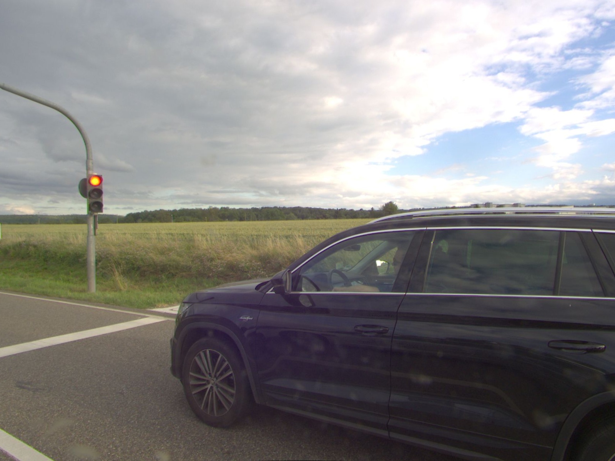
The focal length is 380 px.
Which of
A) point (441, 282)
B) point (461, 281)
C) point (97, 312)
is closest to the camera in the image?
point (461, 281)

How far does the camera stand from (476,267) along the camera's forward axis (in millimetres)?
2357

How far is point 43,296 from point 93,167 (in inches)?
153

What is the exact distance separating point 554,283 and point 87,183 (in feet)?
40.8

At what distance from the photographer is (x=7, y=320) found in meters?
7.07

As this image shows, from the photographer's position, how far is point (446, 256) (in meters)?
2.39

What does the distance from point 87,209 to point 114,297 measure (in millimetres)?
3299

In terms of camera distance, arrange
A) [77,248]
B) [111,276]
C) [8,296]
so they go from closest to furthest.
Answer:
1. [8,296]
2. [111,276]
3. [77,248]

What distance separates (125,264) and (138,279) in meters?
1.32

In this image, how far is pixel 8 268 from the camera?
19.5 m

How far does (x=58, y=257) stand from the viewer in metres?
18.6

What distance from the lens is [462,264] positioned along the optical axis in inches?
92.6

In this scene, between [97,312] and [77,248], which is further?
[77,248]

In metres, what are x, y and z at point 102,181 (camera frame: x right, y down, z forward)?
(-6.21, -1.43, 11.30)

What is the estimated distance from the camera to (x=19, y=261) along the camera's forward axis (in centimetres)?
2036

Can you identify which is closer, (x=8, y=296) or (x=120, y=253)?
(x=8, y=296)

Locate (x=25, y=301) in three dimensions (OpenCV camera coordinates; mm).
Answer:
(-7028, 1700, 9207)

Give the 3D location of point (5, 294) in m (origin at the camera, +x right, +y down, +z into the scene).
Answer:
(-8.55, 1.74, 10.48)

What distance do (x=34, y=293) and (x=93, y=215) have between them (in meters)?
2.66

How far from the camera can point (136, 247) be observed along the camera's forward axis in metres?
16.3

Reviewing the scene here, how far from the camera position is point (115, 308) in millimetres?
8276

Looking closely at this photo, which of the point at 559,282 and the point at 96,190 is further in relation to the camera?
the point at 96,190

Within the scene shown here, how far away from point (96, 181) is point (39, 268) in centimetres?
1062
